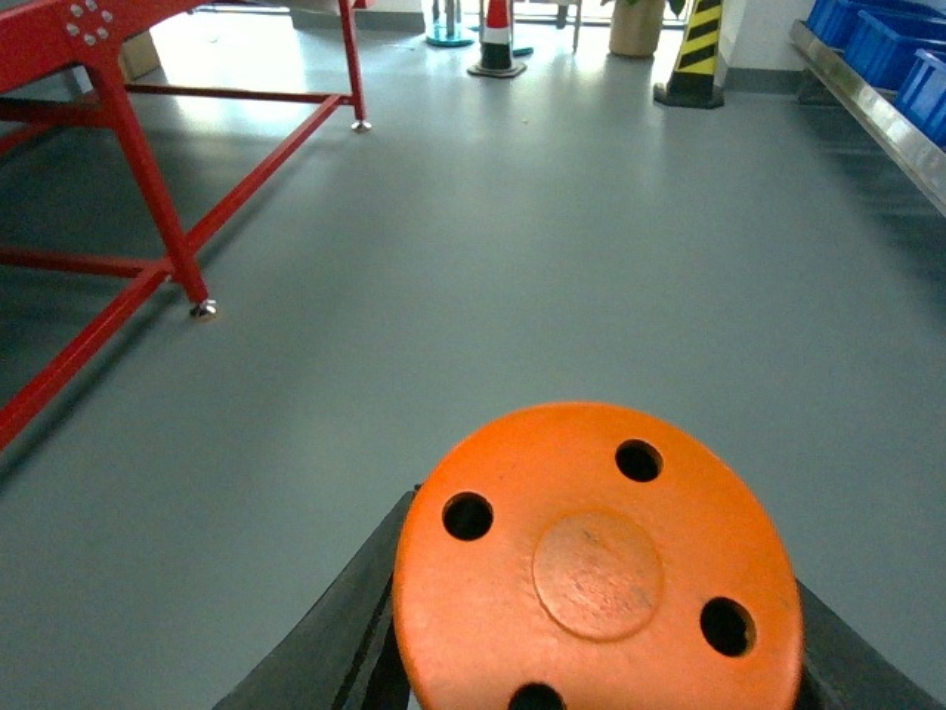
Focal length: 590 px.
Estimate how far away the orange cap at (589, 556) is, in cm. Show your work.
Physical size ≈ 4.6 cm
Edges: (398, 556), (787, 556)
Apparent size = 787 - 398 = 389 px
Depth = focal length * physical size / apparent size = 590 * 4.6 / 389 = 7.0 cm
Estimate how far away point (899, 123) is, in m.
1.841
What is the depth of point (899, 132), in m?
1.834
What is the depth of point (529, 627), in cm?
6.3
